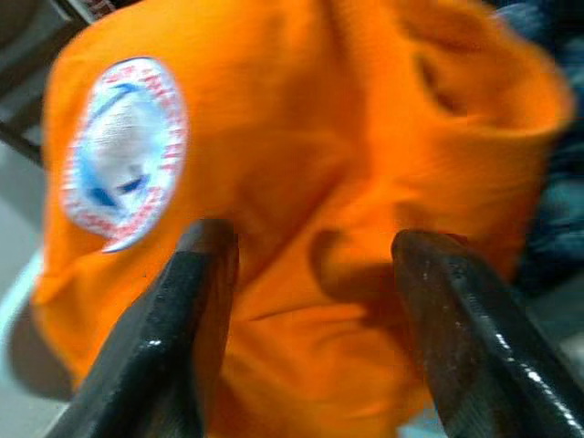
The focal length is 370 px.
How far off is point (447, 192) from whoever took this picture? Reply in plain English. The camera sees point (447, 192) at a depth of 104 millimetres.
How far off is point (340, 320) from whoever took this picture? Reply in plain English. The camera sees point (340, 320) at a depth of 137 millimetres.
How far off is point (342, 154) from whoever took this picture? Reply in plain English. The camera sees point (342, 154) at a depth of 122 millimetres.
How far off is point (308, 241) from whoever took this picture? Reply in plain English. The camera sees point (308, 241) at a depth of 128 millimetres.
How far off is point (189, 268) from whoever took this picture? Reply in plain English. The camera sees point (189, 268) at a depth of 70 millimetres.
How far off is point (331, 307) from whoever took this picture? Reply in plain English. The camera sees point (331, 307) at a depth of 136 millimetres.
